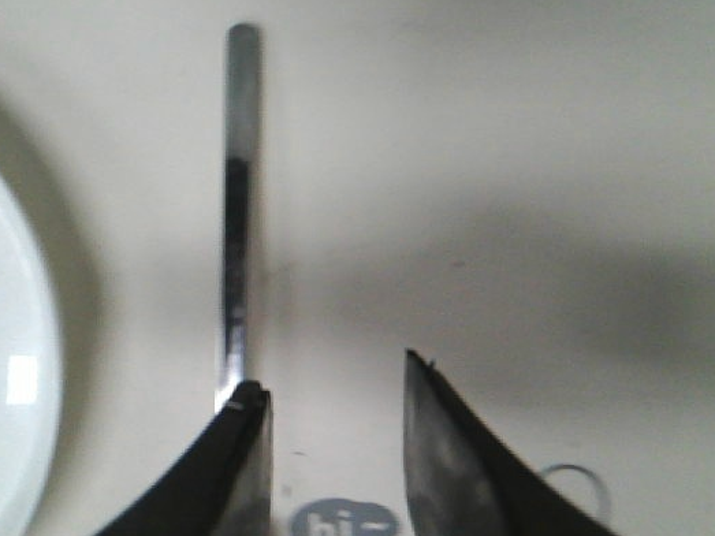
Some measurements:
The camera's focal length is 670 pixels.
<question>I'm wondering how far the point at (62, 513) is from the point at (84, 148). [centimetres] Answer in a sentence.</question>
<answer>Measured in 3D, the distance from the point at (84, 148) to the point at (62, 513) is 10.5 centimetres.</answer>
<question>Quick check: how far is the point at (328, 208) from the point at (249, 360), in centimetres? Answer in a sentence.</question>
<answer>A string stretched from the point at (328, 208) to the point at (249, 360) would measure 4.8 centimetres.</answer>
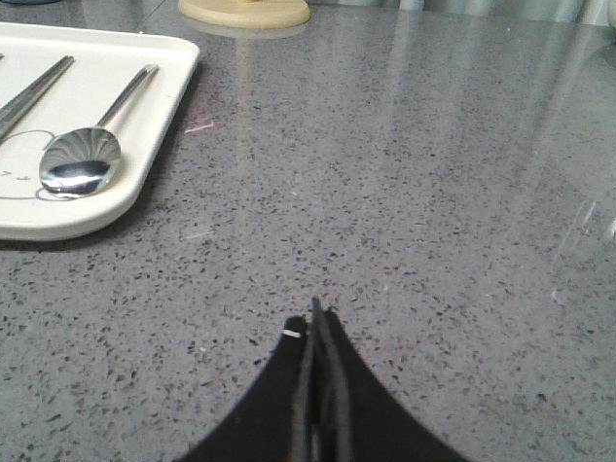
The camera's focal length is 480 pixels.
<question>I'm wondering how far the point at (279, 104) is from the point at (70, 450). [centimetres] Answer in a sentence.</question>
<answer>Measured in 3D, the distance from the point at (70, 450) to the point at (279, 104) is 26.2 centimetres.</answer>
<question>Quick check: how far is the point at (456, 327) from the point at (319, 284), in centimetres? Answer in a sentence.</question>
<answer>A string stretched from the point at (456, 327) to the point at (319, 284) would measure 5.6 centimetres.</answer>
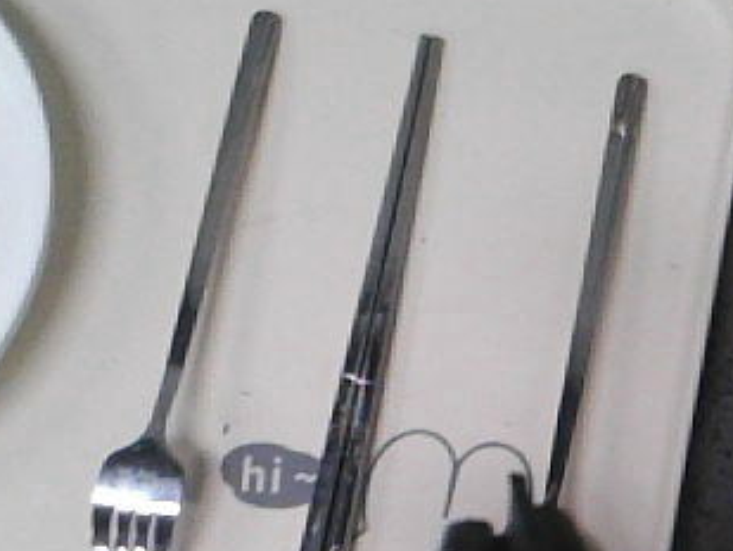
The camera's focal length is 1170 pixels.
<question>I'm wondering how far the point at (257, 511) is from the point at (371, 435). [centimetres] Answer in a sentence.</question>
<answer>Measured in 3D, the distance from the point at (371, 435) to the point at (257, 511) is 3.9 centimetres.</answer>
<question>Quick check: how far is the point at (373, 469) from the point at (525, 141), in centimetres? Answer in a sentence.</question>
<answer>A string stretched from the point at (373, 469) to the point at (525, 141) would measure 10.8 centimetres.</answer>
